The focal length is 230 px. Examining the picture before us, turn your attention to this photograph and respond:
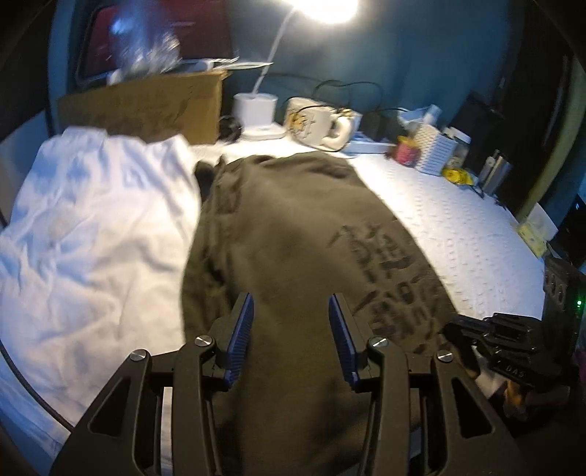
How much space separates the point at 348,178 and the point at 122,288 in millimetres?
307

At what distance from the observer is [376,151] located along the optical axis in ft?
1.566

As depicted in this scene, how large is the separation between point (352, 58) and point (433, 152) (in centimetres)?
29.7

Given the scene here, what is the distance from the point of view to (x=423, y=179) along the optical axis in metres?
0.456

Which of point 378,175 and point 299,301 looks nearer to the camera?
point 299,301

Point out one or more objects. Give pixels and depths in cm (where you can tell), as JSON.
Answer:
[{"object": "white garment", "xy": [91, 219]}, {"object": "white textured table cover", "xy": [457, 219], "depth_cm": 36.4}]

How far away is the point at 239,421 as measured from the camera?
0.318 feet

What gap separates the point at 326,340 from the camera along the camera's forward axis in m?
0.138

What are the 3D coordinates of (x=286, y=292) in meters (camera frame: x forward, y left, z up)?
(0.157, 0.003, -0.036)

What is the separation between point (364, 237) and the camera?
0.221m

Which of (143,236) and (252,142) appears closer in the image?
(143,236)

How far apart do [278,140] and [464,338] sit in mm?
428

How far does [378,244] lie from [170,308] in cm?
20.0

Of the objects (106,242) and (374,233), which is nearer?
(106,242)

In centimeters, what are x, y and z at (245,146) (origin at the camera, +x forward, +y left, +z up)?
(35.9, 7.9, 16.4)

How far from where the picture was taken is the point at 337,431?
0.097 metres

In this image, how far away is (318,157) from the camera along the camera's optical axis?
29.9 cm

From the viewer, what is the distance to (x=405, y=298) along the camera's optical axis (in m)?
0.183
